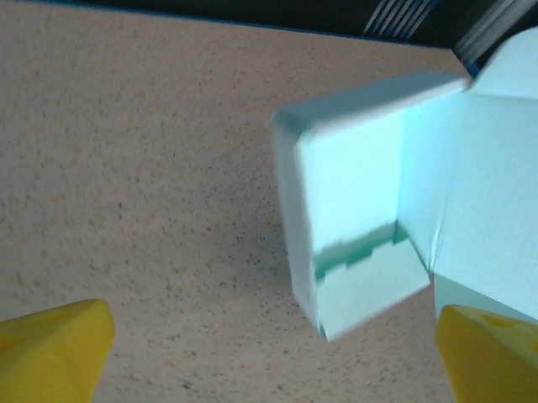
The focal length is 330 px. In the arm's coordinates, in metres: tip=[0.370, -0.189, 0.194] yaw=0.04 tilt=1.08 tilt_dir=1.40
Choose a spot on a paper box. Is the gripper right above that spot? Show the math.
Paper box: pixel (408, 172)
Where the gripper would land: (181, 371)
Error right in the image ≈ 0.107 m
Error up in the image ≈ 0.109 m
Image right, in the arm's axes = (cos(yaw), sin(yaw)) = (cos(0.04), sin(0.04)) = (0.999, 0.040)
Image up, in the arm's axes = (-sin(yaw), cos(yaw)) = (-0.040, 0.999)
Move = error right × image right + error up × image up = 0.107 × (0.999, 0.040) + 0.109 × (-0.040, 0.999) = (0.103, 0.113) m
New position = tip + move = (0.370, -0.189) + (0.103, 0.113) = (0.473, -0.076) m
Length of the move = √(0.103² + 0.113²) = 0.153 m
Lined up (within 0.02 m)? 0.153 ≥ 0.02, so no
